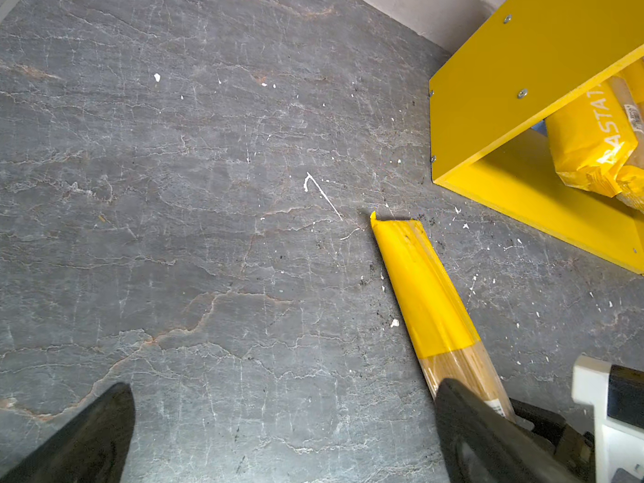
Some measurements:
Question: How far away along the pointing direction is the yellow bag at (592, 138) from the gripper fingertips?
Options: 0.124 m | 0.232 m
Answer: 0.232 m

Question: For the gripper to line up with the yellow bag at (592, 138), what vertical move in the gripper's frame is needed?
Options: down by 0.026 m | up by 0.026 m
Answer: up by 0.026 m

Question: Determine the left-right offset of the yellow bag at (592, 138) from the fingertips.
Options: left by 0.294 m | right by 0.294 m
Answer: right by 0.294 m

